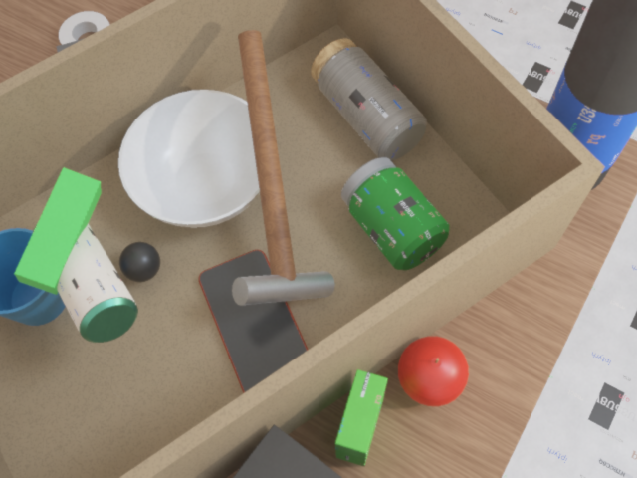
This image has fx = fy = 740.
What's the additional depth of the spot at (x=303, y=45) compared with the cup near (x=1, y=283)? Don't use digits.
Fifteen centimetres
What's the additional depth of the spot at (x=573, y=34) compared with the spot at (x=598, y=86)? Don't use digits.
One hundred twenty-nine centimetres
Given 30 centimetres, is the hammer near (x=271, y=195) nearer the camera than that? Return a boolean.
False
What depth would a depth sensor at the camera report for the jar near (x=394, y=213)? Don't use digits.
Seventy-four centimetres
How far off is the spot at (x=383, y=65) from whoever took this picture? Don't use digits.
Eighty-eight centimetres
From the viewpoint of this shot, is the spot at (x=469, y=234) under 40 centimetres away? Return a boolean.
False
How far does the spot at (x=78, y=135) lie from the point of view of this shot? Don't use digits.
Eighty-one centimetres
